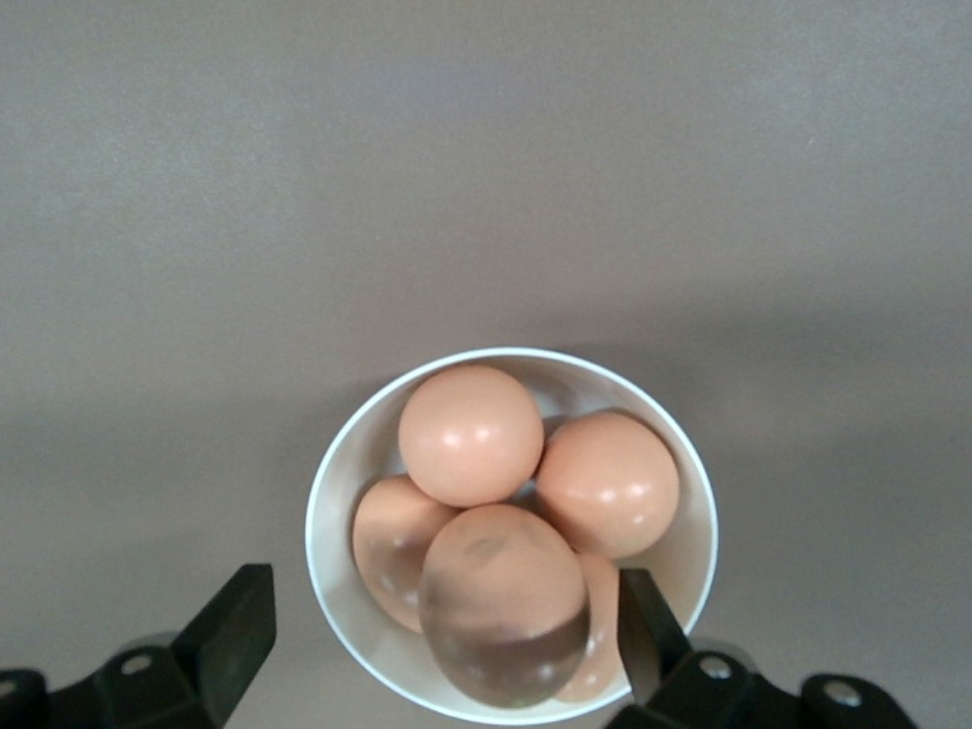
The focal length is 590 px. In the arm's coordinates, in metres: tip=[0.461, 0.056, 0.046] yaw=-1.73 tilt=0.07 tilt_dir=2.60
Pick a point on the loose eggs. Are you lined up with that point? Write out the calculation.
Loose eggs: at (495, 523)
Spot straight below the gripper: (450, 580)
Offset right in the image ≈ 0.013 m
Offset up in the image ≈ 0.021 m
Image right, in the arm's axes = (cos(yaw), sin(yaw)) = (cos(-1.73), sin(-1.73)) = (-0.159, -0.987)
Image up, in the arm's axes = (-sin(yaw), cos(yaw)) = (0.987, -0.159)
Move = offset right × image right + offset up × image up = 0.013 × (-0.159, -0.987) + 0.021 × (0.987, -0.159) = (0.019, -0.016) m
Target = tip + move = (0.461, 0.056) + (0.019, -0.016) = (0.480, 0.040) m
Distance to move = √(0.019² + (-0.016)²) = 0.025 m
Lined up (within 0.02 m)? 0.025 ≥ 0.02, so no
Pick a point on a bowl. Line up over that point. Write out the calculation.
Bowl: at (339, 517)
Spot straight below the gripper: (450, 580)
Offset right in the image ≈ -0.036 m
Offset up in the image ≈ 0.009 m
Image right, in the arm's axes = (cos(yaw), sin(yaw)) = (cos(-1.73), sin(-1.73)) = (-0.159, -0.987)
Image up, in the arm's axes = (-sin(yaw), cos(yaw)) = (0.987, -0.159)
Move = offset right × image right + offset up × image up = -0.036 × (-0.159, -0.987) + 0.009 × (0.987, -0.159) = (0.015, 0.034) m
Target = tip + move = (0.461, 0.056) + (0.015, 0.034) = (0.476, 0.090) m
Distance to move = √(0.015² + 0.034²) = 0.037 m
Lined up before moving (within 0.02 m)? 0.037 ≥ 0.02, so no
